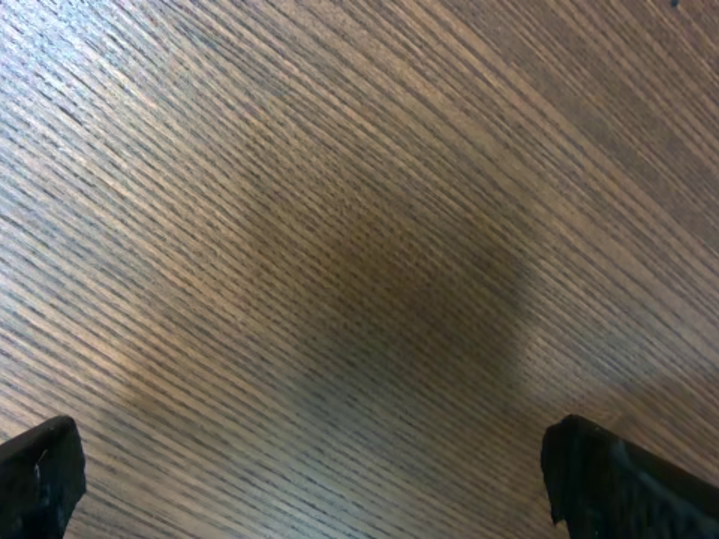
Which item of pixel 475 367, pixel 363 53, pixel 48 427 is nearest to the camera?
pixel 48 427

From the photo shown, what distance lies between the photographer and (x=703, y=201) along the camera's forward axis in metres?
0.133

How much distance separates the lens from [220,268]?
0.108 meters

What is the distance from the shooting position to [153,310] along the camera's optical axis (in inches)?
4.19

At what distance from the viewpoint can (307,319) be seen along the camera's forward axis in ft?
0.379

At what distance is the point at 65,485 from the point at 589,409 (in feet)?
0.434

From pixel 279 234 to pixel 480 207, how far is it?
0.048 metres

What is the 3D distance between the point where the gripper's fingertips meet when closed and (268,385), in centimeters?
2.7

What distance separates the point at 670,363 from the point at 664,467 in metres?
0.083

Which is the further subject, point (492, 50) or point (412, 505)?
point (412, 505)

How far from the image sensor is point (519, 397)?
13.6cm

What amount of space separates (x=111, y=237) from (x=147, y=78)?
0.111 ft

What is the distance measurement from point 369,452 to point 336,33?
0.102 m

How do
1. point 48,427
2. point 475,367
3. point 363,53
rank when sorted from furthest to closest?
point 475,367, point 363,53, point 48,427

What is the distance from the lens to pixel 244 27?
9.7cm

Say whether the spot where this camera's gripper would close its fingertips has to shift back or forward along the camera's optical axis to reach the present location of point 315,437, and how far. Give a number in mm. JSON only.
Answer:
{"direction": "forward", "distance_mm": 29}

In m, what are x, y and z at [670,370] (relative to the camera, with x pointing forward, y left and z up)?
(0.146, -0.089, -0.029)

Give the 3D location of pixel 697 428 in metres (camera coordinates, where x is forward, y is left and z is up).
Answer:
(0.154, -0.102, -0.048)

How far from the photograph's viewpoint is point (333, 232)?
0.112 m

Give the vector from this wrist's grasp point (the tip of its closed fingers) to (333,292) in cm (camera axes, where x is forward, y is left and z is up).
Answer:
(2.1, -0.2, 2.9)

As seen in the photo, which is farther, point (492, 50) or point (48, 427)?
point (492, 50)

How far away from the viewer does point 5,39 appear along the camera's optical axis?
8.7cm

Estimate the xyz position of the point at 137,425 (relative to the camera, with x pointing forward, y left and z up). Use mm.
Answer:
(112, 53, -38)

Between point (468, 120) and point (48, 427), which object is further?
point (468, 120)

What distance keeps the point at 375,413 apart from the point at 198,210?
0.068 metres

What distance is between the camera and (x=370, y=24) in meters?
0.102

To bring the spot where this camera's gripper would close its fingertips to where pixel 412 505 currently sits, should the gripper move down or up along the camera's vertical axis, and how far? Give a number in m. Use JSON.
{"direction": "down", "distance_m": 0.032}
